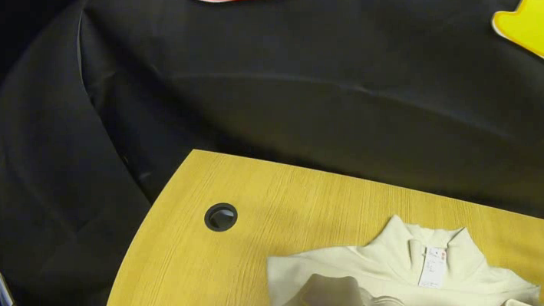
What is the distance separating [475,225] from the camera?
0.284 metres

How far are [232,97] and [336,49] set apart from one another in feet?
0.556

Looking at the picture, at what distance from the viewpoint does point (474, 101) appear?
9.10 inches

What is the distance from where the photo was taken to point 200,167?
1.457ft

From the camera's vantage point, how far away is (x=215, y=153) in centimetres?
46.6

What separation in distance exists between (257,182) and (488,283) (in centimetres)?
40.7

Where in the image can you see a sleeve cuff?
(334, 297)

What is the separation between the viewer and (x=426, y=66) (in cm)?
23.3

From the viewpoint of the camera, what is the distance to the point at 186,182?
420 mm

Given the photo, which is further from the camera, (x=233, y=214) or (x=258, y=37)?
(x=233, y=214)

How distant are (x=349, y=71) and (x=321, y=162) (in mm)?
183

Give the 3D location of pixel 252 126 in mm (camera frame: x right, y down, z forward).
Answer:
(-32, -49, 394)

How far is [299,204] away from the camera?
1.173 ft

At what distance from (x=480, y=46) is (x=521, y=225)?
39.5 centimetres

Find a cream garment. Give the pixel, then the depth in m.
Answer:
(441, 293), 0.208 m

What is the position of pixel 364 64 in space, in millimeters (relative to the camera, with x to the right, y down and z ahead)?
(99, -127, 264)

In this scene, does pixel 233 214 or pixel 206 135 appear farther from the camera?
pixel 206 135

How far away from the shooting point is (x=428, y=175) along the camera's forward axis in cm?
34.3

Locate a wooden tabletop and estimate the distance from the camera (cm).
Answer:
(188, 293), 26.8 cm

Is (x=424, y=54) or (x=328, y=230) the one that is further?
(x=328, y=230)
